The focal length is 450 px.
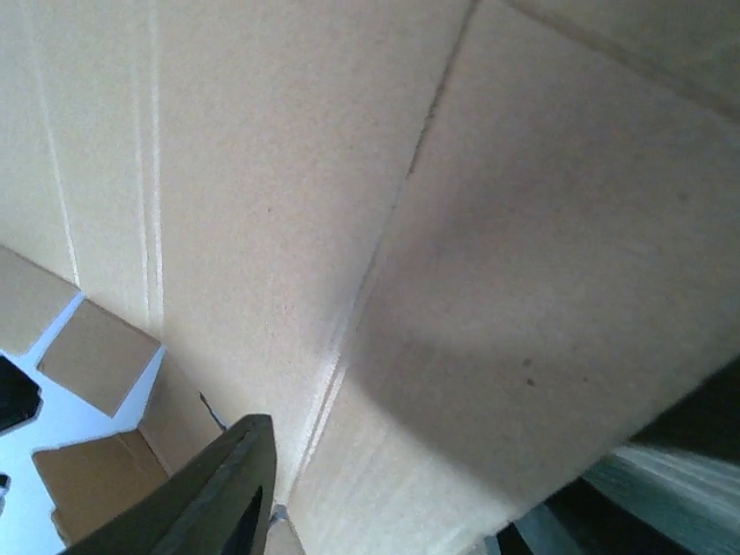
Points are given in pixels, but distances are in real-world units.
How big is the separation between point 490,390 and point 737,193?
0.040 meters

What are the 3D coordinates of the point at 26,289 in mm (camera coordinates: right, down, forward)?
(-171, 6, 224)

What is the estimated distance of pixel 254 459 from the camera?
0.077 metres

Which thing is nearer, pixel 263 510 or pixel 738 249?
pixel 738 249

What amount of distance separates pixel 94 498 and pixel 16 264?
0.130m

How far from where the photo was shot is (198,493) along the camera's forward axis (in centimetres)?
6.1

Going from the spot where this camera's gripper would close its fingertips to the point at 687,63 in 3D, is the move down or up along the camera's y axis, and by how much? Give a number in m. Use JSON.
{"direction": "up", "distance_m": 0.055}

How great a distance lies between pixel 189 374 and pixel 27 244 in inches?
5.29

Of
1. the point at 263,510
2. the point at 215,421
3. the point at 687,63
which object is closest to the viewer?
the point at 687,63

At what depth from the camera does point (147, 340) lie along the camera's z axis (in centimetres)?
19.7

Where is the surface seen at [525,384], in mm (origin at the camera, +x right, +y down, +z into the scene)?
(22, 15, 64)

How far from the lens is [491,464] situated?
0.257 ft

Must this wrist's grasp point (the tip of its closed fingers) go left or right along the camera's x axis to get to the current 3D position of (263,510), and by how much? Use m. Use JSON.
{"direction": "left", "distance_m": 0.021}

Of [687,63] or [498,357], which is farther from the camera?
[498,357]

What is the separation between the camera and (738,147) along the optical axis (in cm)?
4.2

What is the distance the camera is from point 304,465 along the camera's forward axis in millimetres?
139

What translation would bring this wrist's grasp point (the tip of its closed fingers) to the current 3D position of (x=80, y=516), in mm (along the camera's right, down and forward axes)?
(-120, 64, 89)

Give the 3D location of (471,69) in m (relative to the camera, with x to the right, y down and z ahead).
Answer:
(0.014, -0.029, 0.062)

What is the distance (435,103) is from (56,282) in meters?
0.227

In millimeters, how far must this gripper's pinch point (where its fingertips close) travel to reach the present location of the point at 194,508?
45

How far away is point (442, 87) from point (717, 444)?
2.37 inches

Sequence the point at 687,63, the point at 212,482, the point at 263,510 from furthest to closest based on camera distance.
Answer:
the point at 263,510, the point at 212,482, the point at 687,63

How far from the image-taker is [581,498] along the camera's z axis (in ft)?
0.197

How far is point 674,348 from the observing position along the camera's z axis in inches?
1.96

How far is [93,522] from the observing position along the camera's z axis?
184mm
